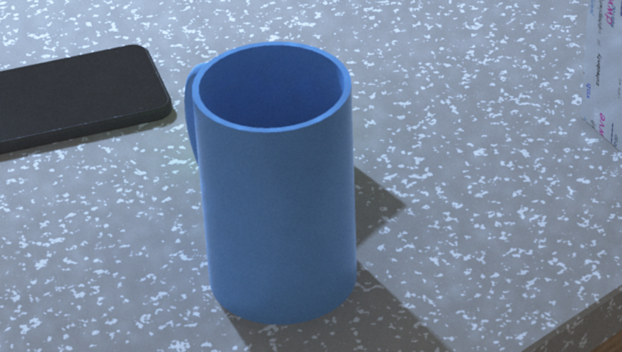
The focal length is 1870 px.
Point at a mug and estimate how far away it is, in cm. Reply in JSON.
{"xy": [276, 179], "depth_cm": 82.5}
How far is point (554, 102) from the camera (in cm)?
101.2
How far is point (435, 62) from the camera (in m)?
1.047
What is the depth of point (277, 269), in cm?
85.7
